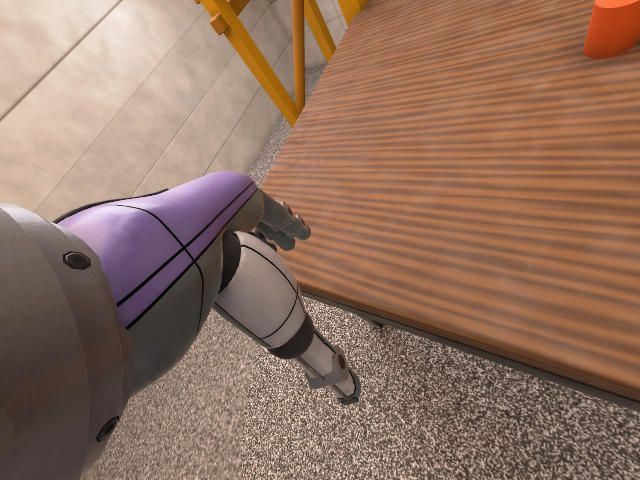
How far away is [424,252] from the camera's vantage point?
1.111ft

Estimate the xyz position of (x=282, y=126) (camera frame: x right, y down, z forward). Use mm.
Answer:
(-317, -958, 2234)

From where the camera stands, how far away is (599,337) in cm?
22.6

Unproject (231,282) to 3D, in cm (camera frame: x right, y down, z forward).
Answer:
(-2.8, 1.4, 8.5)

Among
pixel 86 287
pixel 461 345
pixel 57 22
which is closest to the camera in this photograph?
pixel 86 287

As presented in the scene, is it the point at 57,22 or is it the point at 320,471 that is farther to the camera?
the point at 57,22

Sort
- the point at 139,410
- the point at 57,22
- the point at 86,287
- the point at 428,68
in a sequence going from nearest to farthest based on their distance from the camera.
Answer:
the point at 86,287 < the point at 428,68 < the point at 57,22 < the point at 139,410

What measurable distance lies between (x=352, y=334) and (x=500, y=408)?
51.2 centimetres

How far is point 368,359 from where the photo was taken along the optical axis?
1.00 metres

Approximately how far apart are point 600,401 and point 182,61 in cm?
243.0

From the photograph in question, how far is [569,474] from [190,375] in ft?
4.99

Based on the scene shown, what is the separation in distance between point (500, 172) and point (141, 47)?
6.486 ft

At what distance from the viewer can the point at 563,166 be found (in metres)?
0.30

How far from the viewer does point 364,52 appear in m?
0.66

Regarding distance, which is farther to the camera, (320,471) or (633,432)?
(320,471)

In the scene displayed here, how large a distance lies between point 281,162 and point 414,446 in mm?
924

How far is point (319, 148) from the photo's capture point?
56.2 centimetres

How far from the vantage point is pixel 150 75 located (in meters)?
1.55

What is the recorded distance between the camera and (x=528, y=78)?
1.263 feet

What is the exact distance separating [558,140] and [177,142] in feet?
6.29

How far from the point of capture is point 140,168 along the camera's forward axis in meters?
1.57

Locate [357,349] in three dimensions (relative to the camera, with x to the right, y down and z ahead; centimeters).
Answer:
(14.8, 43.2, 104.3)
